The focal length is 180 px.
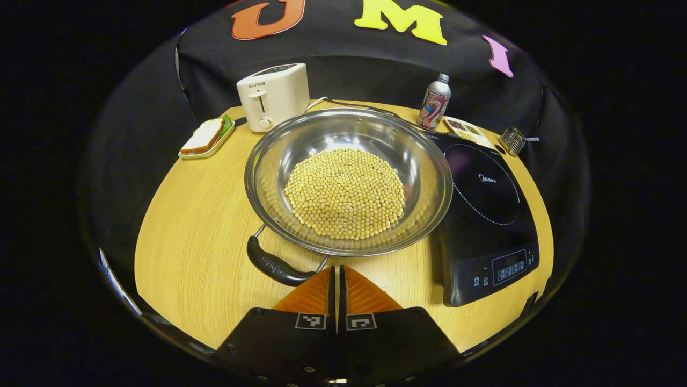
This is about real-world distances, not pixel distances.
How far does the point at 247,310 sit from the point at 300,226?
14.5cm

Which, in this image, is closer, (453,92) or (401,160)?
(401,160)

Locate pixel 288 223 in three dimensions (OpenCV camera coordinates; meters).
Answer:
(-0.062, 0.035, 0.189)

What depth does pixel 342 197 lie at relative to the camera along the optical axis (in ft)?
0.743

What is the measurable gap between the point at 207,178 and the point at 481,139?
694 mm

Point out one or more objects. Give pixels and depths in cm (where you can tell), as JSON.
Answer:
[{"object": "wire basket", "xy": [512, 141]}, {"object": "white toaster", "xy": [273, 94], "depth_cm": 25.6}, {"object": "wide steel pot", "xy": [268, 161], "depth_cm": 21.5}, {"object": "metal bottle", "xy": [435, 102], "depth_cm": 30.7}, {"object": "plate", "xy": [208, 152], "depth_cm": 28.1}, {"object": "small food tray", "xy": [467, 129], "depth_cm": 38.6}]

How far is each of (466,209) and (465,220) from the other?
0.020 meters

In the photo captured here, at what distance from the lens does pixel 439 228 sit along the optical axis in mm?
186

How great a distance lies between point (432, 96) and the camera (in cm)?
29.9

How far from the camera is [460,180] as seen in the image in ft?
0.711

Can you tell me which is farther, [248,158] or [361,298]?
[248,158]

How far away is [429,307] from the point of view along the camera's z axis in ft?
0.483

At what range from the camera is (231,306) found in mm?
139

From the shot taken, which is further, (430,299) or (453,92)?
(453,92)

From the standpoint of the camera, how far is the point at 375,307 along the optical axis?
80 mm

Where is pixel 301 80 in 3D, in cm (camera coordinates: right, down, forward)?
(-9.6, -31.5, 31.5)

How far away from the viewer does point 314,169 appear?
25.3 cm

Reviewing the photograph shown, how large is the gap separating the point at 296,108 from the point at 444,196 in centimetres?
34.4
